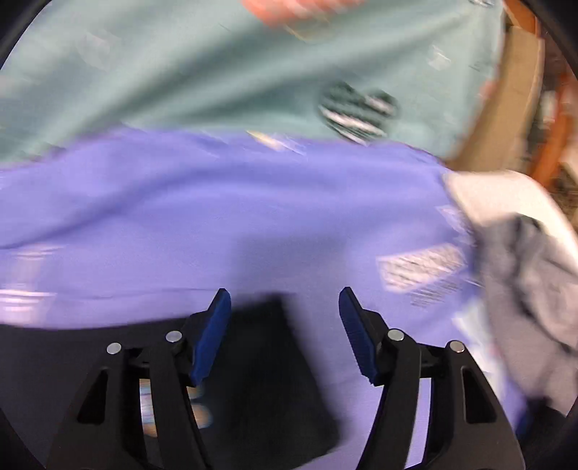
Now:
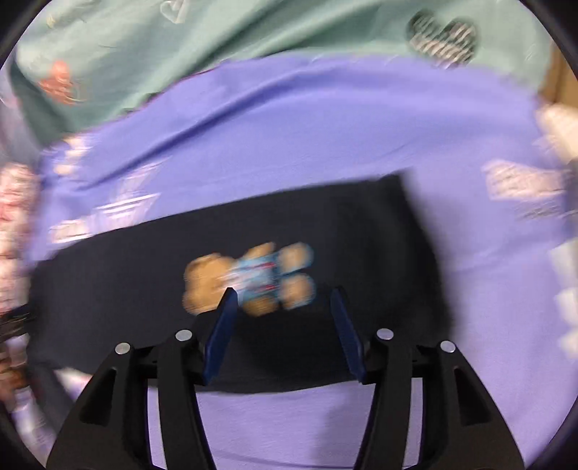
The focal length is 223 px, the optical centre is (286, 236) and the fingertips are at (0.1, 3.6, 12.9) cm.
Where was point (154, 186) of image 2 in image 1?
[49, 282]
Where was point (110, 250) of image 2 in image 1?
[12, 349]
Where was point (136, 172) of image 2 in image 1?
[30, 254]
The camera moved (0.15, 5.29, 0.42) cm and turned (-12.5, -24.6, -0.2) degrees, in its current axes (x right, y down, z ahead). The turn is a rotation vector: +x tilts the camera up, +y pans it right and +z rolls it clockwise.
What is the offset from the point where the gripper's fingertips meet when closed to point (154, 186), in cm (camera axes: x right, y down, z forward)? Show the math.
Same point in image 1: (49, 282)
Lens distortion: too large to triangulate
Depth by eye: about 21.3 cm
Right of the camera: about -14.8 cm
Down from the camera: about -5.6 cm
Offset = (right, down, depth) - fingertips = (-14.8, -5.6, 21.3) - (0.1, 3.6, 12.9) = (-14.9, -9.2, 8.4) cm
Would the fingertips close on that exact spot? no
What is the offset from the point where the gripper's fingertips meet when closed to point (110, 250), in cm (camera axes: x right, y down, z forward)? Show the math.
Same point in image 1: (12, 349)
Lens distortion: too large to triangulate
Depth by eye: about 18.5 cm
Right of the camera: about -19.1 cm
Down from the camera: about 1.5 cm
Offset = (right, down, depth) - fingertips = (-19.1, 1.5, 18.5) - (0.1, 3.6, 12.9) = (-19.2, -2.1, 5.6) cm
Would the fingertips close on that exact spot? no
